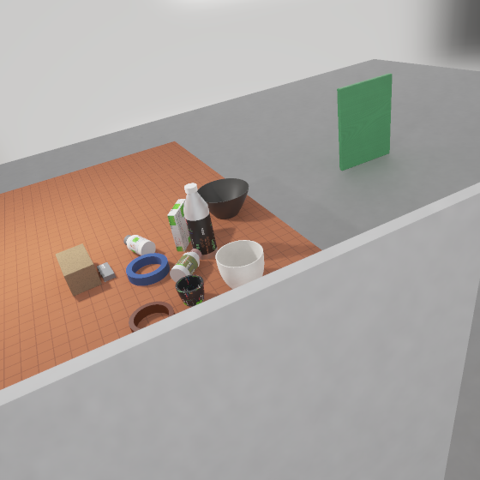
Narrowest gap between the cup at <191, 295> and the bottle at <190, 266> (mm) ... 27
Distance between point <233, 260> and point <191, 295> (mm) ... 150
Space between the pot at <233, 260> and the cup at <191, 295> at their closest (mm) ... 41
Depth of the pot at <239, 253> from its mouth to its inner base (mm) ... 75
